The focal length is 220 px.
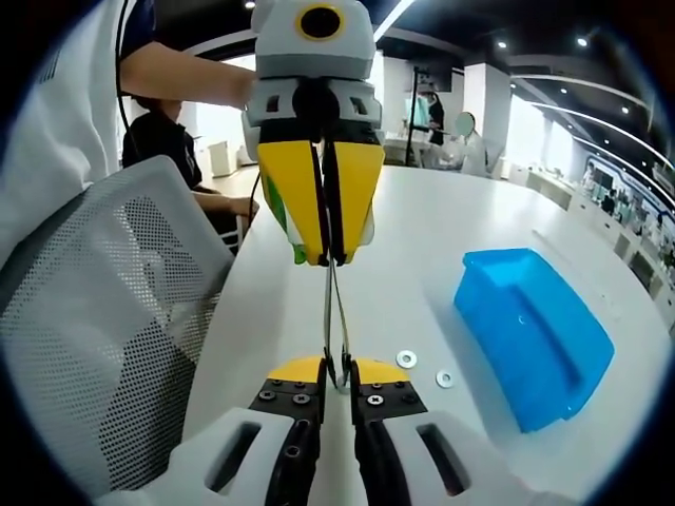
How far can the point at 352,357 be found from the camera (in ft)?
0.51

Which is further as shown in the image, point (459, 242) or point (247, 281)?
point (459, 242)

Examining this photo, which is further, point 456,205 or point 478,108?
point 478,108

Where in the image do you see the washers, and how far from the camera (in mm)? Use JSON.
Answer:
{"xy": [406, 359], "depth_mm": 151}

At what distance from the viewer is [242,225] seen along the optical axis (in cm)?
64.4

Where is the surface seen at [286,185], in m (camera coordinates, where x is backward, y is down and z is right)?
(-0.072, -0.025, -0.018)

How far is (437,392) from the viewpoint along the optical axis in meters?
0.13

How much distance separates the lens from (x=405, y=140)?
72.79 inches

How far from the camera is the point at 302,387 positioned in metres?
0.08

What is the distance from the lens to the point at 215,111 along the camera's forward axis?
306.9 centimetres

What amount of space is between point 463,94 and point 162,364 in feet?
16.12

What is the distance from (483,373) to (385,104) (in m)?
4.29

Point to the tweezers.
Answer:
(329, 310)

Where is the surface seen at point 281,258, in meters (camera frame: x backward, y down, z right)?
(-0.255, 0.001, -0.069)

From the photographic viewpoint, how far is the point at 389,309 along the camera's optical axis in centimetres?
19.4

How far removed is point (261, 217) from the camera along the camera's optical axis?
0.35 meters

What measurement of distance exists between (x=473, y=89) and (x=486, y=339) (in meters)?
4.55

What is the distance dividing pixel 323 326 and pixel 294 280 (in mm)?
65

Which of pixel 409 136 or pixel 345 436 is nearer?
pixel 345 436
